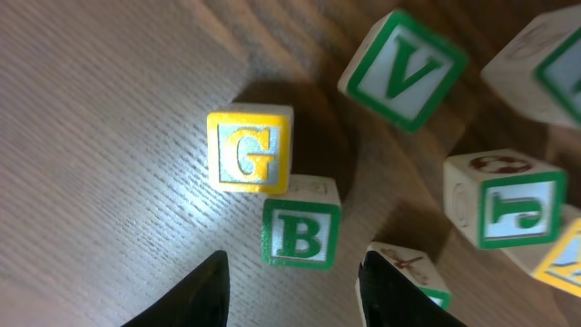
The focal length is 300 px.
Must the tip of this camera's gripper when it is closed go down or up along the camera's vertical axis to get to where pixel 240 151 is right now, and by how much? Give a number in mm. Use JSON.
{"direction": "up", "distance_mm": 38}

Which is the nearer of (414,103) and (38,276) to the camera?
(414,103)

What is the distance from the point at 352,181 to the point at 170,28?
0.350 feet

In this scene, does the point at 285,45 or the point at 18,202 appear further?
the point at 18,202

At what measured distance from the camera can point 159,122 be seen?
13.9cm

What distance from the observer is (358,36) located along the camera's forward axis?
12.4cm

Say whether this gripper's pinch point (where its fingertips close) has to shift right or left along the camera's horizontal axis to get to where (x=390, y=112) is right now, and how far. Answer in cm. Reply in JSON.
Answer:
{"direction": "right", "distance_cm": 3.5}

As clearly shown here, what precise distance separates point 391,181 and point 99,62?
14.6 cm

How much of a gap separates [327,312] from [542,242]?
10.9 cm

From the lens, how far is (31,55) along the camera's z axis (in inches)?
5.23

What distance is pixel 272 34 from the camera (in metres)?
0.125

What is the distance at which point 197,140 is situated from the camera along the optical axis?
141mm

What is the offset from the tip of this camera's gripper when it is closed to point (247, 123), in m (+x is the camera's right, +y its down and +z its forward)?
(-0.015, -0.048, 0.010)

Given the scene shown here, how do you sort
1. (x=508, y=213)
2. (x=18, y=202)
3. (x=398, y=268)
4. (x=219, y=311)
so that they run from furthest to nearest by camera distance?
(x=18, y=202) → (x=398, y=268) → (x=508, y=213) → (x=219, y=311)

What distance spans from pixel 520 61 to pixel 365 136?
2.45 inches

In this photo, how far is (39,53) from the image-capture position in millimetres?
132

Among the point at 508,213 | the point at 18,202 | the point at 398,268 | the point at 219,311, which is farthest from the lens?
the point at 18,202

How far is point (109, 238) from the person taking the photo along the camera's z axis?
160mm

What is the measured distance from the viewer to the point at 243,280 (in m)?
0.163

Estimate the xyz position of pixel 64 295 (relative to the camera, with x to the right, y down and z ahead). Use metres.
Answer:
(-0.135, 0.078, 0.173)

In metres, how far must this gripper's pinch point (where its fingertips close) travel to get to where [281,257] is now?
0.027

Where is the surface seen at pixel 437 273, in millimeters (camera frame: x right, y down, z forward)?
(66, 50, 134)

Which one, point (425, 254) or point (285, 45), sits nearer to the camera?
point (285, 45)

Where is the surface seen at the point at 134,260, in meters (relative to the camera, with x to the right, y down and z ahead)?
(-0.088, 0.054, 0.163)

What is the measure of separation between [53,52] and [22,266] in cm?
12.5

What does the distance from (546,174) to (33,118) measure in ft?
0.729

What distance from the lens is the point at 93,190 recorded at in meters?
0.151
